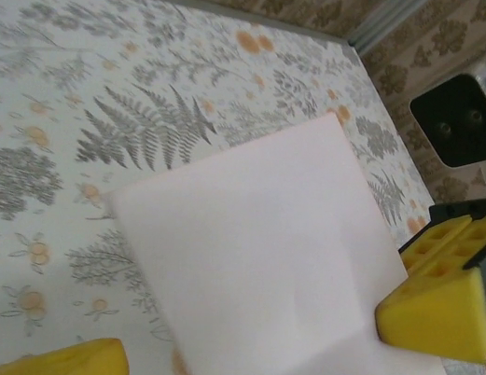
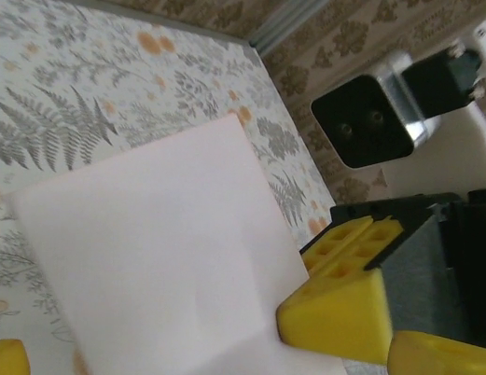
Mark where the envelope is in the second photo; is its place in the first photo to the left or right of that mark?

right

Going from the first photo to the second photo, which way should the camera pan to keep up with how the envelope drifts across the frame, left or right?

left

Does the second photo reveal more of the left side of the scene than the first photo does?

no

